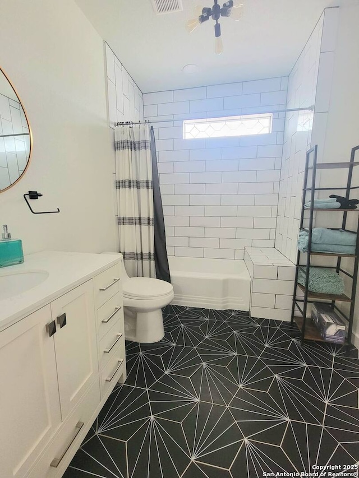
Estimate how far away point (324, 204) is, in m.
1.605
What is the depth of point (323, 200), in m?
1.626
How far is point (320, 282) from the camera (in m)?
1.716
